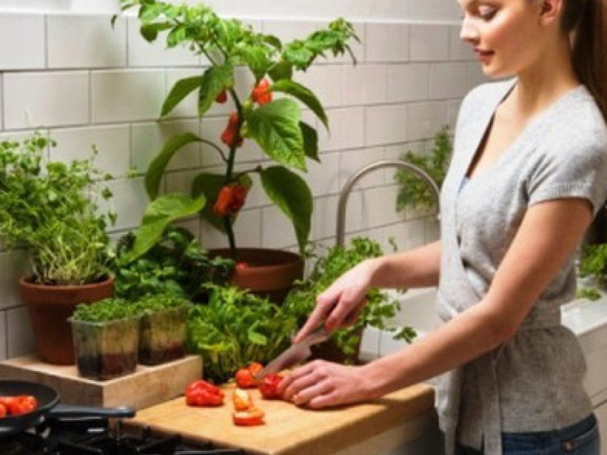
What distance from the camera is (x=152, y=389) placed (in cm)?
215

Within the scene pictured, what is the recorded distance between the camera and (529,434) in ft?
6.71

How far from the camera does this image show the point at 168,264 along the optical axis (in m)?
2.37

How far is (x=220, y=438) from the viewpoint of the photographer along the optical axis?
1.97 meters

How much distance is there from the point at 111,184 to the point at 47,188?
10.4 inches

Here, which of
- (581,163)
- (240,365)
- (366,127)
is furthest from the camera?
(366,127)

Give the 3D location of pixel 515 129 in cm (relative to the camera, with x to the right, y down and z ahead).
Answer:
(36, -16, 208)

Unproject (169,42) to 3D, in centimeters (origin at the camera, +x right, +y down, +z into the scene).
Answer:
(-25, -34, 229)

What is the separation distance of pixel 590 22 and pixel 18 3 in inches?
38.9

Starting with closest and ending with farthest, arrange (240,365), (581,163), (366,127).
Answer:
(581,163) < (240,365) < (366,127)

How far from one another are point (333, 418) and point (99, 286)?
1.53 ft

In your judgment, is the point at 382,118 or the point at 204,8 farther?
the point at 382,118

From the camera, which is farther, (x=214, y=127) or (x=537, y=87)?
(x=214, y=127)

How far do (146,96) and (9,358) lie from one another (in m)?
0.59

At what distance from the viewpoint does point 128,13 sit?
7.95ft

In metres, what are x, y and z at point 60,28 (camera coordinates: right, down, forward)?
(-0.44, -0.36, 2.27)

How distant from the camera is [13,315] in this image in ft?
7.40

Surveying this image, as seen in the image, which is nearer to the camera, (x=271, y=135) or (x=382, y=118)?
(x=271, y=135)

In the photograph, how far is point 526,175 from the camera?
6.44 ft

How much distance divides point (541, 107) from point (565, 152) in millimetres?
144

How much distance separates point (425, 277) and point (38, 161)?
721 millimetres

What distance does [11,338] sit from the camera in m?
2.26

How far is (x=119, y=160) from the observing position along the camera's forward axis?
2.43m
